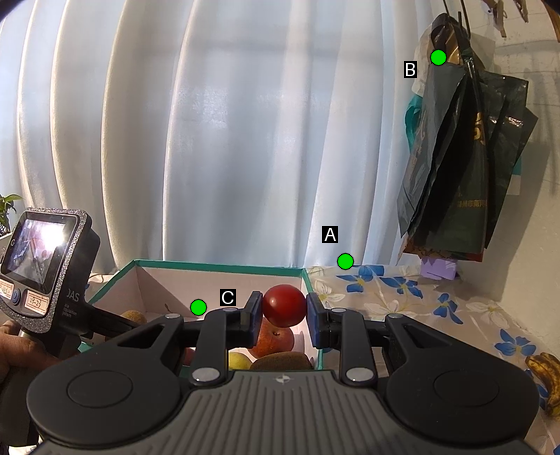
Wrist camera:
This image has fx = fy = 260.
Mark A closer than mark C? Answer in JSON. {"value": false}
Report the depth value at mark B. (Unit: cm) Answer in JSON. {"value_cm": 31.8}
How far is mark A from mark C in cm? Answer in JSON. {"value_cm": 38.9}
